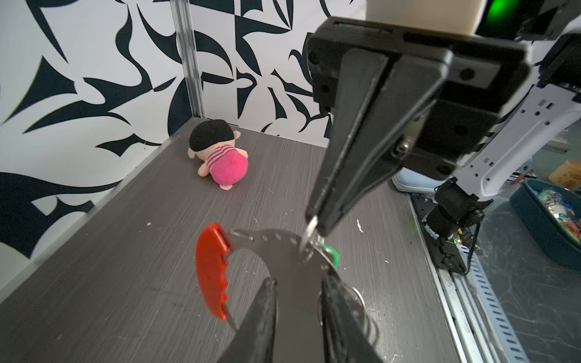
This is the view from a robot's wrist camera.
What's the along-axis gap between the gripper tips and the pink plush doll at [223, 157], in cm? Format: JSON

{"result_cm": 39.3}

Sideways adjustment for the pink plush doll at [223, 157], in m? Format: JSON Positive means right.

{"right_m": -0.173}

